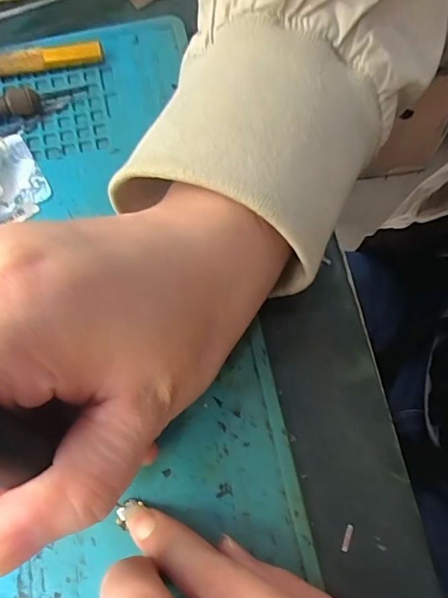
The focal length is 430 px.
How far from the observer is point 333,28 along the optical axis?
17.3cm

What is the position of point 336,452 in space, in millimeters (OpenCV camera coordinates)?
(45, 63, 161)

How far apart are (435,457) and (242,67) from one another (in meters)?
0.30

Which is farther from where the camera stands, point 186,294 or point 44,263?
point 186,294

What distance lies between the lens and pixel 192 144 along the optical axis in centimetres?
16.0

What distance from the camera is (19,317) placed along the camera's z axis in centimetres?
9.6

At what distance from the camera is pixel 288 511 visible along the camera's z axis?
0.15 m

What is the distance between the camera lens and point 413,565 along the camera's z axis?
139 mm

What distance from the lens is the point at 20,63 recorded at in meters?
0.25

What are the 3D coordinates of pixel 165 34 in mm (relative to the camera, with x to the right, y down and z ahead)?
(-29, -119, 262)

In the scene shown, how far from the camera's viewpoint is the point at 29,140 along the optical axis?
0.23m

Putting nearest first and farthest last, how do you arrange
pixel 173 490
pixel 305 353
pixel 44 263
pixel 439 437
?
pixel 44 263
pixel 173 490
pixel 305 353
pixel 439 437

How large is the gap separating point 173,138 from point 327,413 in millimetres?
113

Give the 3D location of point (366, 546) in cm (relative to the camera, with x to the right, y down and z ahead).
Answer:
(5.5, 9.4, 14.3)

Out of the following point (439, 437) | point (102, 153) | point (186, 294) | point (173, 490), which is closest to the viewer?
point (186, 294)

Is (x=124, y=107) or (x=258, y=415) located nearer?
(x=258, y=415)

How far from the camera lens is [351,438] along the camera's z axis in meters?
0.16

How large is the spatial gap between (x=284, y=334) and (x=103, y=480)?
10.4 cm

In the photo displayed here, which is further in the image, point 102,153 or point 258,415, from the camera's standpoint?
point 102,153

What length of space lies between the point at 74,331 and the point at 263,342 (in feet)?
0.31

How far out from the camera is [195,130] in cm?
16.3

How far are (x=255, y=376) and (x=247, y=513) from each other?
2.18 inches

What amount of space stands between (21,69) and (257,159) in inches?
6.08
